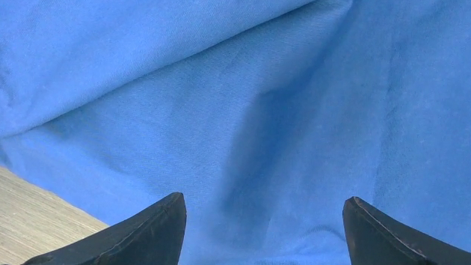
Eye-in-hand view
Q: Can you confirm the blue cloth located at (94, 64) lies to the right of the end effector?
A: No
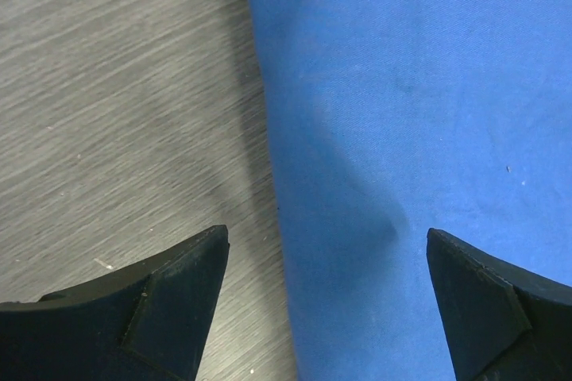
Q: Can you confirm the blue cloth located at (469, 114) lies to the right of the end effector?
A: Yes
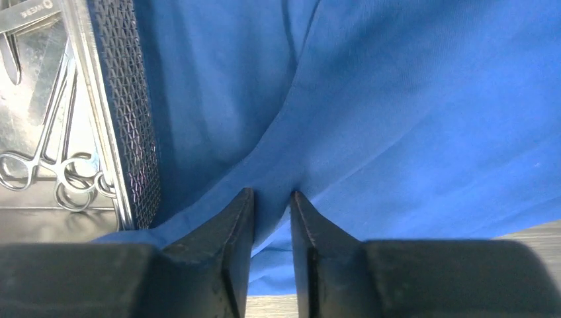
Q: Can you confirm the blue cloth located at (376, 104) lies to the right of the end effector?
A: Yes
